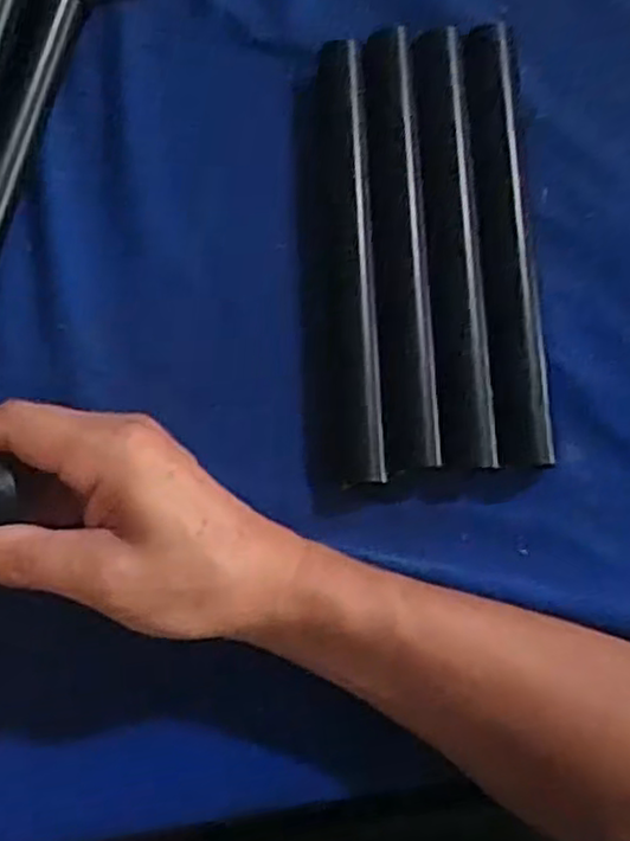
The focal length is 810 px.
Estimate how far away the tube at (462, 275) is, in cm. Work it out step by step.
Opposite edges: (431, 30), (473, 468)
Actual span ≈ 20.8 cm
Apparent span = sqrt((473 - 431)^2 + (468 - 30)^2) = 440 px
Distance from the camera = focal length * actual span / apparent span = 810 * 20.8 / 440 = 38.3 cm
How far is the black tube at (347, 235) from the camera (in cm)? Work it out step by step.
Opposite edges: (333, 41), (361, 483)
Actual span ≈ 20.9 cm
Apparent span = sqrt((361 - 333)^2 + (483 - 41)^2) = 443 px
Distance from the camera = focal length * actual span / apparent span = 810 * 20.9 / 443 = 38.2 cm
